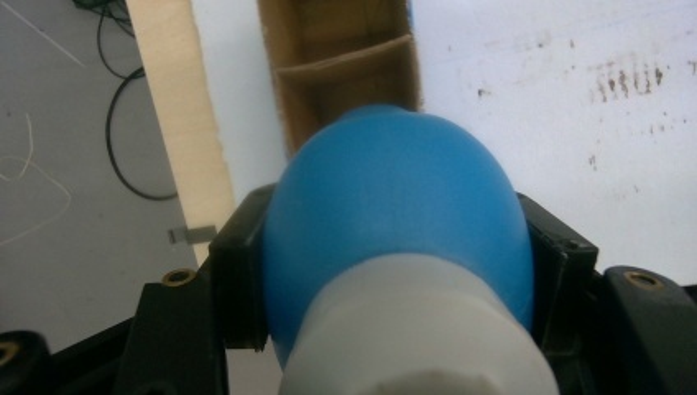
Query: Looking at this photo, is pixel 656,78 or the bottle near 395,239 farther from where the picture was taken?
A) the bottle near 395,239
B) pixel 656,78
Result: B
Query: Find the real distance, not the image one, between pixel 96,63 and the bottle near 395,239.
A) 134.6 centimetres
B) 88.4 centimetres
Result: A
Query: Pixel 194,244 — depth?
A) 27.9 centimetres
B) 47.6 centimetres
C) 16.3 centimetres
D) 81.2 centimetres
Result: B
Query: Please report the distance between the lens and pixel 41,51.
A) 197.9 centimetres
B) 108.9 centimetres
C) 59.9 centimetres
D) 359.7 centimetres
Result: B
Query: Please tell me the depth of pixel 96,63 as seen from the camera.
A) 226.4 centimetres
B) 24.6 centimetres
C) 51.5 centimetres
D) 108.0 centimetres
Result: D
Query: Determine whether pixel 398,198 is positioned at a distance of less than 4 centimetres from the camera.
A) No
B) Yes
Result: A
